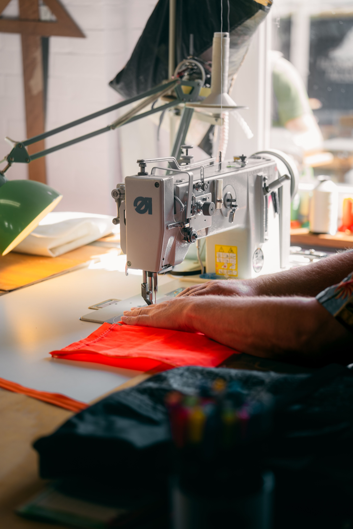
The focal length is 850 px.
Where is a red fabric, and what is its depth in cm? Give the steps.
Position in the image: (145, 348)
Endpoints: (52, 352), (236, 352)
Size in the image = 236 - 52 = 184 px
Physical size ~ 36.3 cm
Depth = focal length * physical size / size in the image = 850 * 36.3 / 184 = 167.7 cm
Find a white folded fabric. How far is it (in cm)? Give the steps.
Position in the image: (65, 233)
Endpoints: (14, 249), (111, 219)
Size in the image = sqrt((111 - 14)**2 + (249 - 219)**2) = 102 px
Physical size ~ 30.4 cm
Depth = focal length * physical size / size in the image = 850 * 30.4 / 102 = 253.3 cm
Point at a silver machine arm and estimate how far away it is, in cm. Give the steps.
Position in the image: (202, 209)
Endpoints: (121, 230), (294, 187)
Size in the image = sqrt((294 - 121)**2 + (230 - 187)**2) = 178 px
Physical size ~ 39.2 cm
Depth = focal length * physical size / size in the image = 850 * 39.2 / 178 = 187.2 cm
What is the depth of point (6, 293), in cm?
211.4
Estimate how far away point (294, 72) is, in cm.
309.6
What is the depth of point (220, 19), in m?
2.485
